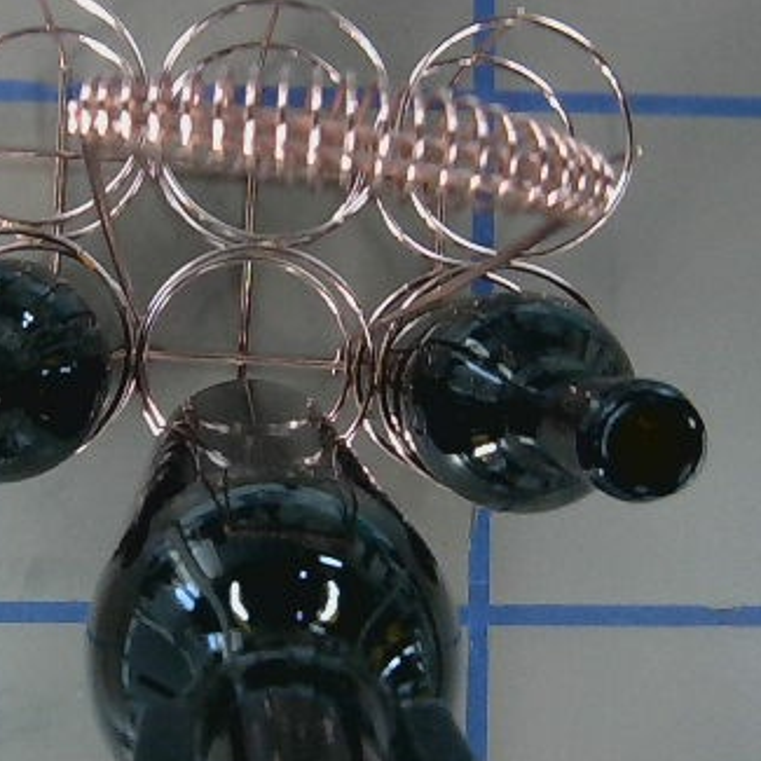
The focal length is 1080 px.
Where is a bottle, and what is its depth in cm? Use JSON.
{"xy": [518, 399], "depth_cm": 31.8}
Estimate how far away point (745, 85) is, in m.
0.502
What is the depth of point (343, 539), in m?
0.201
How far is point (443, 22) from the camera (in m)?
0.498
